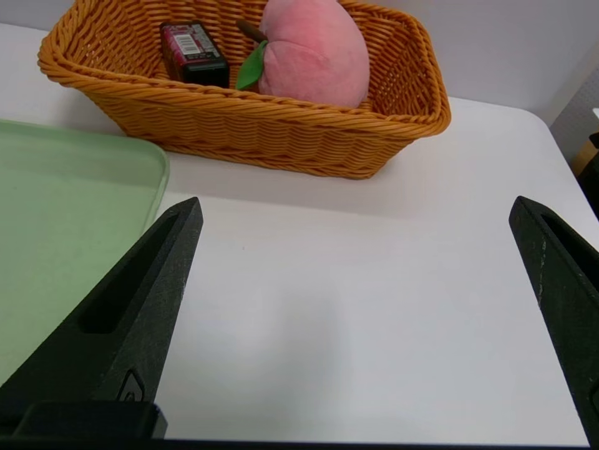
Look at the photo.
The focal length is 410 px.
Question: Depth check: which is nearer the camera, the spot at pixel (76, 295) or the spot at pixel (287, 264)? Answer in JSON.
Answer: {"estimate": "spot at pixel (76, 295)"}

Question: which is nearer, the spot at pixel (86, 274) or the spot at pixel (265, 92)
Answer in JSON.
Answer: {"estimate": "spot at pixel (86, 274)"}

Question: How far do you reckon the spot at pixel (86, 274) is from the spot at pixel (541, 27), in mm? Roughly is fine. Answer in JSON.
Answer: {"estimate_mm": 498}

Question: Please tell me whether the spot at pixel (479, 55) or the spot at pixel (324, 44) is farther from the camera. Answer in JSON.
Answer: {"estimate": "spot at pixel (479, 55)"}

